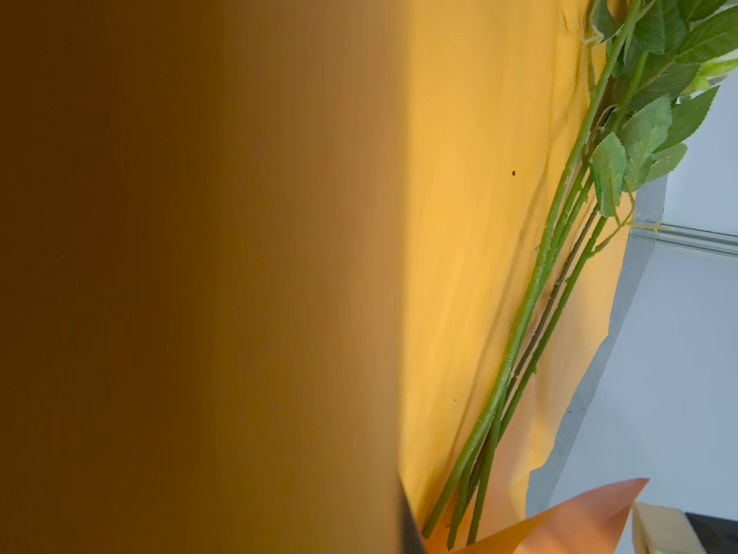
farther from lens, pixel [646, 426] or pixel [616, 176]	pixel [646, 426]
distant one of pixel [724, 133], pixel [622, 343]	pixel [622, 343]
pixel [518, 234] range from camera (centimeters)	20.2
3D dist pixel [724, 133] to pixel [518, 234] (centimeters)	56.3
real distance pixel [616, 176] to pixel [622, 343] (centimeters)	62.8
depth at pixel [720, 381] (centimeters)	64.3
